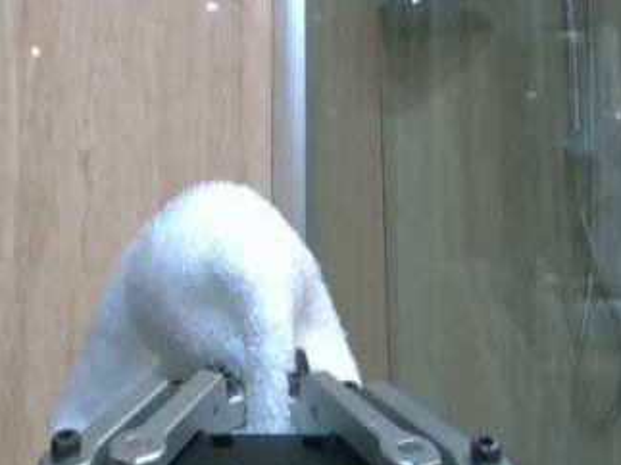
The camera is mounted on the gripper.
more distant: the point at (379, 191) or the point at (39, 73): the point at (379, 191)
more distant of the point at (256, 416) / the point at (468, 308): the point at (468, 308)
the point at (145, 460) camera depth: 12.1 centimetres
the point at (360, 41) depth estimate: 74.7 centimetres
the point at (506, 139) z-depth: 69.6 centimetres
